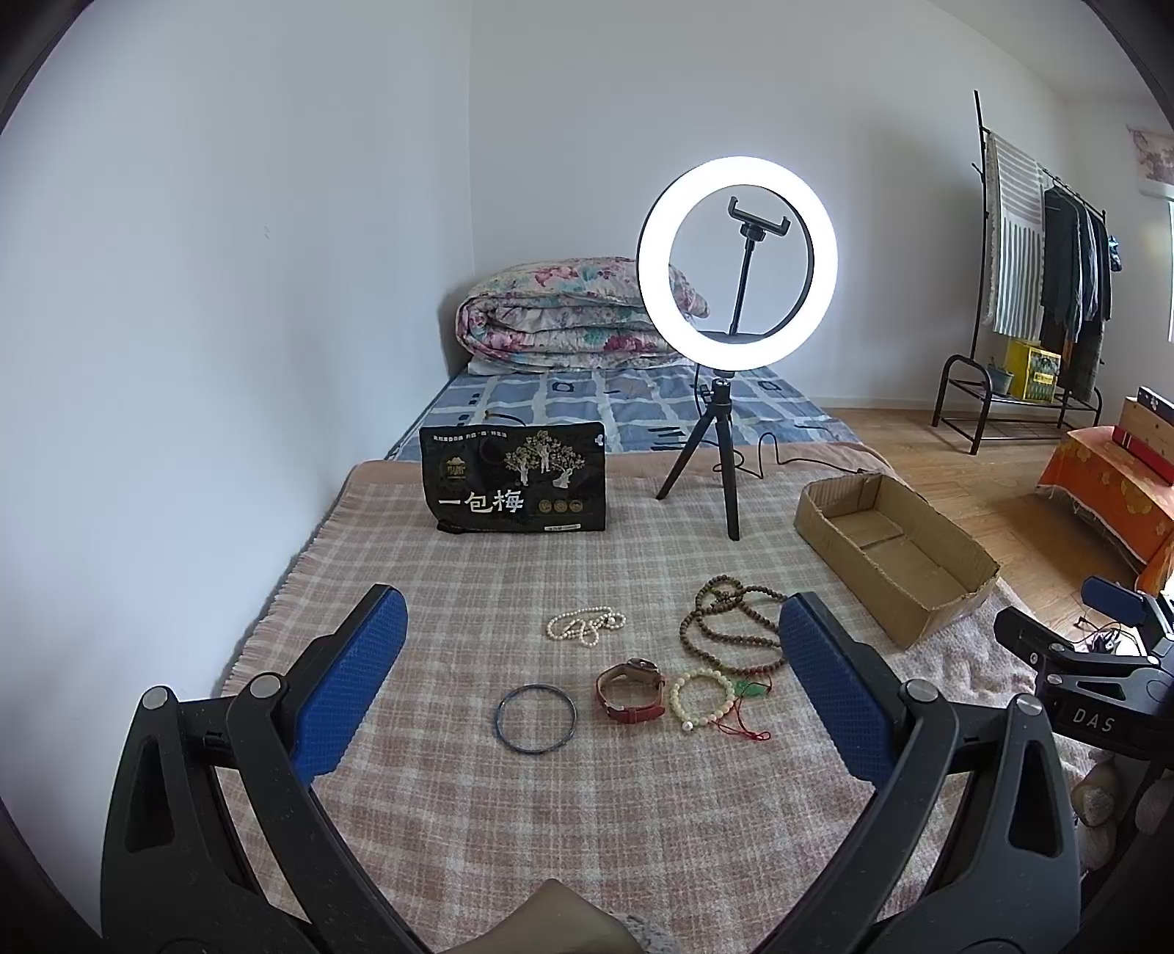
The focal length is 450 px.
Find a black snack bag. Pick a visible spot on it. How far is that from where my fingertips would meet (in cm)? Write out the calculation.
Where the fingertips would meet: pixel (587, 580), depth ~ 13.1 cm
Black snack bag: pixel (491, 478), depth ~ 56.1 cm
Ahead = object depth - fingertip depth = 56.1 - 13.1 = 43.0 cm
Right of the fingertips ~ -12.2 cm
Down from the fingertips ~ -1.4 cm
Total distance = sqrt(ahead**2 + right**2 + down**2) = sqrt(43.0**2 + (-12.2)**2 + (-1.4)**2) = 44.7 cm
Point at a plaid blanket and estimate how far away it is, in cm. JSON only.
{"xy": [703, 833], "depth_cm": 23.6}
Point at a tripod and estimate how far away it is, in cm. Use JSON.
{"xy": [756, 227], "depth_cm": 42.1}
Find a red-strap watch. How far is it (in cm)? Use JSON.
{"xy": [637, 671], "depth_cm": 36.5}
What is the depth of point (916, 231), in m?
1.502
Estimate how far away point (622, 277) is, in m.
1.210
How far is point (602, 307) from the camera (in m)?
1.255
